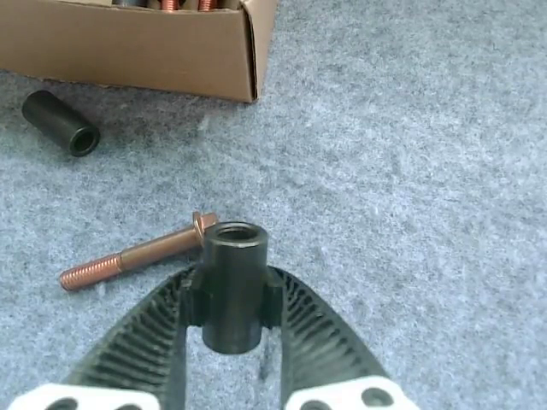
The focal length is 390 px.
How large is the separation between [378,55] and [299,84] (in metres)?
0.05

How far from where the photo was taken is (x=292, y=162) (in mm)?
194

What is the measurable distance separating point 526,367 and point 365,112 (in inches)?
5.36

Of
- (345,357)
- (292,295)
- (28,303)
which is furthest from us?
(28,303)

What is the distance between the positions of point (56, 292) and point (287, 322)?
129mm

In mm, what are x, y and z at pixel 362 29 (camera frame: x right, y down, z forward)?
(52, -93, 215)

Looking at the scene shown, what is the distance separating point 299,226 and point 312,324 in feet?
0.29

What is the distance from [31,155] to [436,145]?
0.20 meters

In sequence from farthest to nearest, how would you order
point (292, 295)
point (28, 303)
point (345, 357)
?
point (28, 303) > point (292, 295) > point (345, 357)

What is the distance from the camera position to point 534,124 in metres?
0.20

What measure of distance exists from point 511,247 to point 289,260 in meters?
0.10

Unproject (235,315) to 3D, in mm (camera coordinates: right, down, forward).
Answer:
(-9, 34, 113)

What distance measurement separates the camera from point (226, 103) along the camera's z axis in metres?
0.20

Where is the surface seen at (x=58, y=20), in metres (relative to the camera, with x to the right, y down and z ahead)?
(-0.083, -0.071, 0.155)

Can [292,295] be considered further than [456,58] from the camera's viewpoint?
No

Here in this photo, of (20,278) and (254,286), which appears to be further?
(20,278)

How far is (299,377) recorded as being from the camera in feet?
0.26

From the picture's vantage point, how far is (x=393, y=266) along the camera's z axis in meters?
0.18

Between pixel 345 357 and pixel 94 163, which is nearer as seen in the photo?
pixel 345 357

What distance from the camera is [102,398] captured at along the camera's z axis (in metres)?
0.07

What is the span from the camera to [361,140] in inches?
7.73

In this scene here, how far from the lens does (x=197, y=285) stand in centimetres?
11.3

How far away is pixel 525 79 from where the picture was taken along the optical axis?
0.20 m
